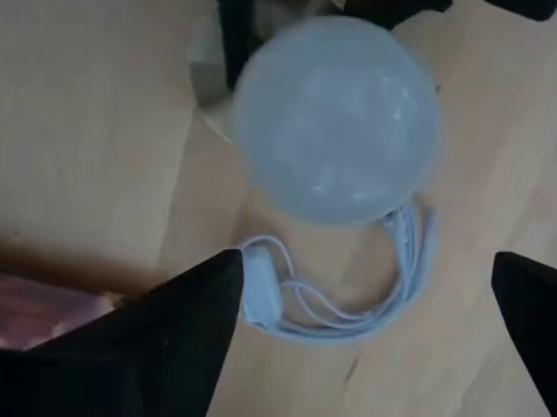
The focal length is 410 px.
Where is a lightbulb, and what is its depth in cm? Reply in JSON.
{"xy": [339, 115], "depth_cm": 11.2}
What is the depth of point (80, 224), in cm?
24.5
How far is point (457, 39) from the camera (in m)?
0.259
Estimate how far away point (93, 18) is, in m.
0.208
